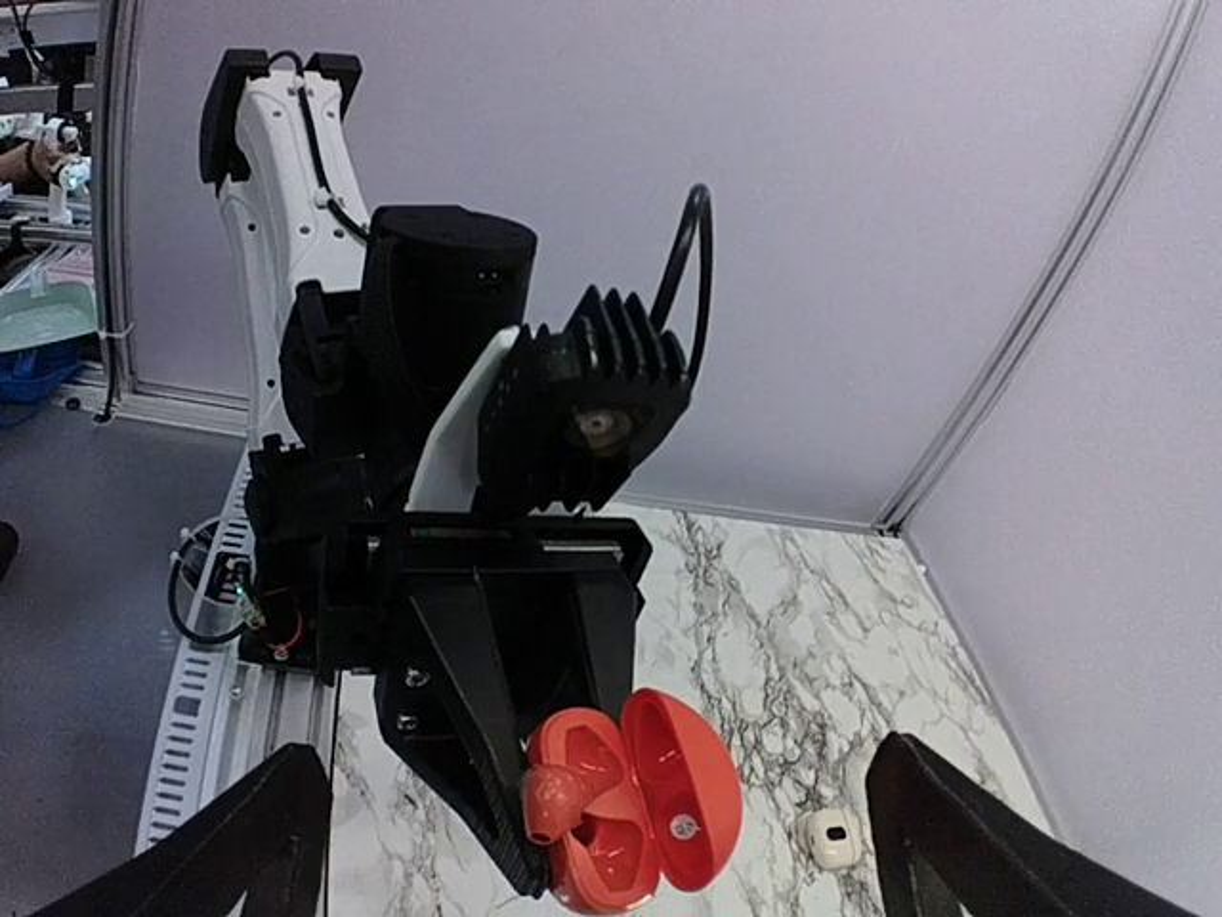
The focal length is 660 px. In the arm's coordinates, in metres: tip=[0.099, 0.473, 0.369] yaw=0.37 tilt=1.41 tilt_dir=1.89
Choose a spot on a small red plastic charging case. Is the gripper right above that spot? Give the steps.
Small red plastic charging case: at (634, 803)
Spot straight below the gripper: (524, 879)
Offset right in the picture ≈ 0.021 m
Offset up in the picture ≈ 0.016 m
Picture right, in the arm's axes = (cos(yaw), sin(yaw)) = (cos(0.37), sin(0.37)) = (0.932, 0.362)
Picture up, in the arm's axes = (-sin(yaw), cos(yaw)) = (-0.362, 0.932)
Move = offset right × picture right + offset up × picture up = 0.021 × (0.932, 0.362) + 0.016 × (-0.362, 0.932) = (0.014, 0.023) m
Target = tip + move = (0.099, 0.473) + (0.014, 0.023) = (0.113, 0.496) m
Distance to move = √(0.014² + 0.023²) = 0.027 m
Lined up (within 0.02 m)? 0.027 ≥ 0.02, so no
